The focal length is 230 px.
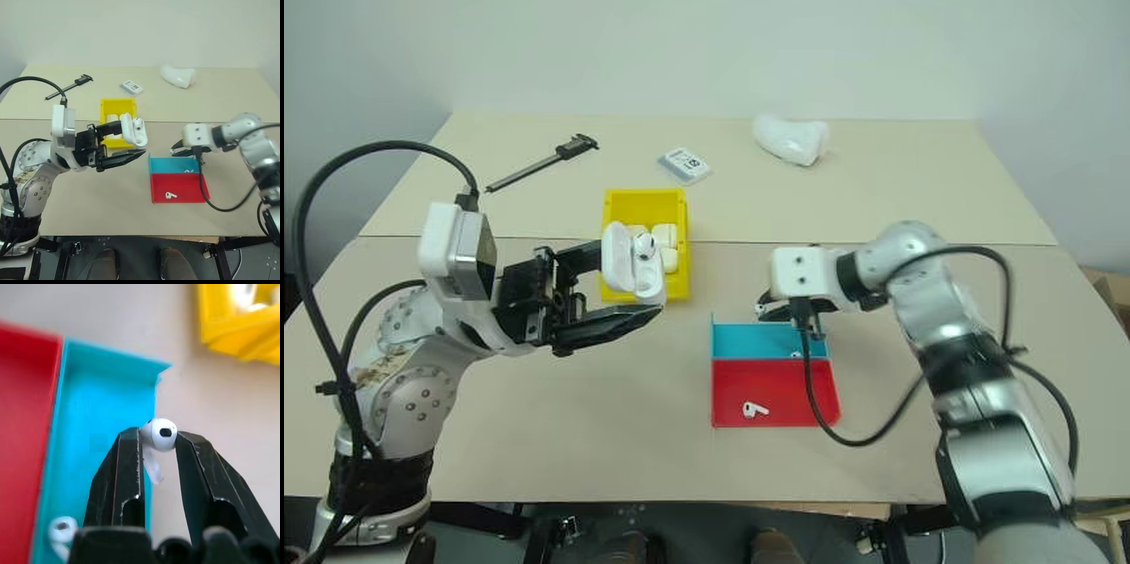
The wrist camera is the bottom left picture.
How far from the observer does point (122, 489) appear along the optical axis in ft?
0.206

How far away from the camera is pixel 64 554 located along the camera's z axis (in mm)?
132

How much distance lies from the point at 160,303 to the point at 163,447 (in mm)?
170

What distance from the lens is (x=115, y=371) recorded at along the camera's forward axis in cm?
16.4

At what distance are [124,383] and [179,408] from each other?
5.0 cm

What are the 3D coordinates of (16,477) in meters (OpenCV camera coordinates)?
(-0.075, 0.033, 0.140)

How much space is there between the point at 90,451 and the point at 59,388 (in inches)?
1.80

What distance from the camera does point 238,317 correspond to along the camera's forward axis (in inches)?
6.59

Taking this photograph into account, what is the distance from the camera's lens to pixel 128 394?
17.4 centimetres

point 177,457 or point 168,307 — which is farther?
point 168,307

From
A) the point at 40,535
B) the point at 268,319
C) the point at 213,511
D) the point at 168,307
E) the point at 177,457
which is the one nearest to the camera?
the point at 213,511

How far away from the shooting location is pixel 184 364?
0.206 metres

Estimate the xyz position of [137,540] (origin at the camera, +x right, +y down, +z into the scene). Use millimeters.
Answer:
(-1, 24, 47)

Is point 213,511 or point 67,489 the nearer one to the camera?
point 213,511

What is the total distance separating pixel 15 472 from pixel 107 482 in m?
0.101

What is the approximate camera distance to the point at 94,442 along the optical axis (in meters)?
0.159

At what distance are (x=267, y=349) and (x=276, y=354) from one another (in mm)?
18

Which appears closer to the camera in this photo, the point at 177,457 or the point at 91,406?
the point at 177,457

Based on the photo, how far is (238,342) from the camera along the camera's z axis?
193mm

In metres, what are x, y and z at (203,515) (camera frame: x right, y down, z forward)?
(0.018, 0.026, 0.065)

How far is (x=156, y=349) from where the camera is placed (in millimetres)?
199

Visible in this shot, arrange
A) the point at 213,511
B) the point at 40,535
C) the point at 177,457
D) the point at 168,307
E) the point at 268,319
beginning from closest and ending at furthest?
the point at 213,511 < the point at 177,457 < the point at 40,535 < the point at 268,319 < the point at 168,307

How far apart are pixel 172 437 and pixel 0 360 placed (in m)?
0.129
